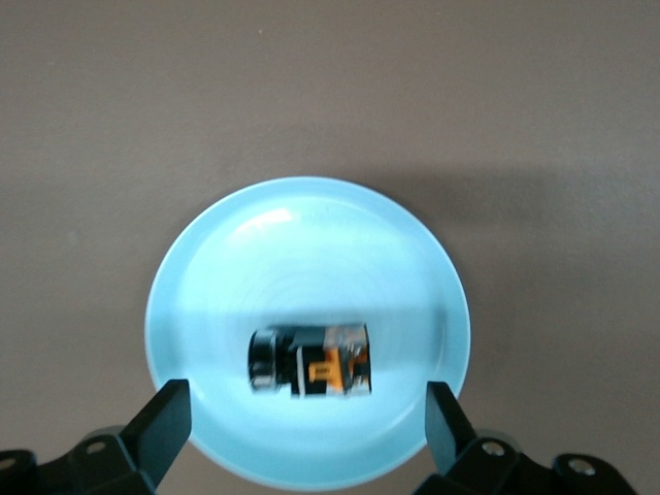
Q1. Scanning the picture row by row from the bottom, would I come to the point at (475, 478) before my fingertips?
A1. Yes

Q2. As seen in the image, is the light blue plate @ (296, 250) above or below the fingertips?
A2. Above

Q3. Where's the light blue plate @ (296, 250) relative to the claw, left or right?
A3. Left

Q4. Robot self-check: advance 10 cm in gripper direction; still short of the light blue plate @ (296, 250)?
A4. No

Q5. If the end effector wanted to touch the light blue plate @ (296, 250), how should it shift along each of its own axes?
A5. 1.1 cm to the left, 5.7 cm up and 7.2 cm forward

